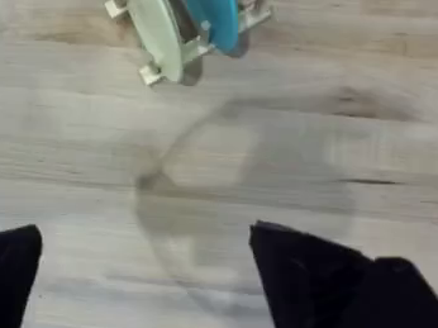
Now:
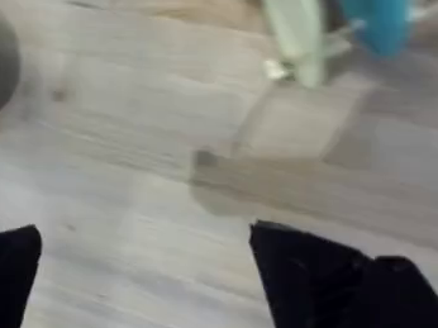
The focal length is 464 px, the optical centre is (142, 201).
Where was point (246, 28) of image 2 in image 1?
[120, 44]
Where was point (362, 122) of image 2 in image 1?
[226, 112]
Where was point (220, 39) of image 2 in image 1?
[99, 56]
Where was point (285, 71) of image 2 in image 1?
[156, 77]
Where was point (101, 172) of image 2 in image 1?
[6, 189]
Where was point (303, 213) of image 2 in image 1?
[192, 198]
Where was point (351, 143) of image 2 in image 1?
[220, 131]
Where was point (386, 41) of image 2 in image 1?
[226, 34]
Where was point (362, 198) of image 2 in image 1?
[238, 176]
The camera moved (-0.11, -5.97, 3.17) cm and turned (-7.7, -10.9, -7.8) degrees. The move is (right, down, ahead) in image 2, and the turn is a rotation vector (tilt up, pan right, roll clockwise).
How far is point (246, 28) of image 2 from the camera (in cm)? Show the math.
In image 1: (120, 44)
Lens distortion: small
With the camera's turn undone = (120, 44) rotated by (7.7, 10.9, 7.8) degrees = (238, -27)
Disparity in y = -27 - 28 = -55 px
Pixels from centre = -27 - 201 = -228 px
Depth = (focal length · move down - pixels from centre · move ahead) / disparity = (464 · (-5.97) - (-228) · 3.17) / (-55) = (-2770.08 - (-722.76)) / (-55) = -2047.32 / (-55) = 37.2 cm
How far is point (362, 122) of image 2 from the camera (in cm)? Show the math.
In image 1: (226, 112)
Lens distortion: small
With the camera's turn undone = (226, 112) rotated by (7.7, 10.9, 7.8) degrees = (344, 58)
Disparity in y = 58 - 122 = -64 px
Pixels from centre = 58 - 201 = -143 px
Depth = (focal length · move down - pixels from centre · move ahead) / disparity = (464 · (-5.97) - (-143) · 3.17) / (-64) = (-2770.08 - (-453.31)) / (-64) = -2316.77 / (-64) = 36.2 cm
